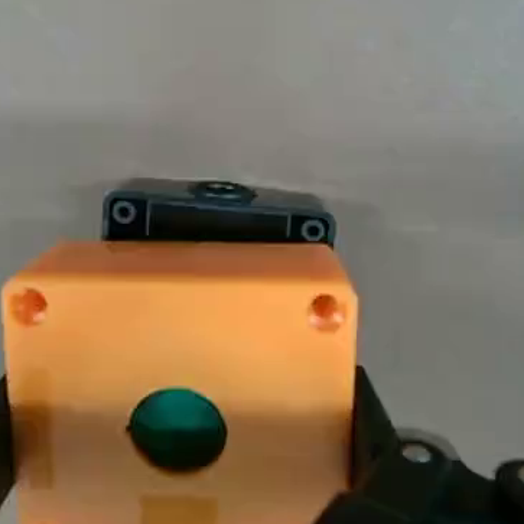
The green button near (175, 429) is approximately 20 millimetres in width.
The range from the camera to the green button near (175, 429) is 121 millimetres.
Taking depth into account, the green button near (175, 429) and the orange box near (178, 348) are 19 millimetres apart.
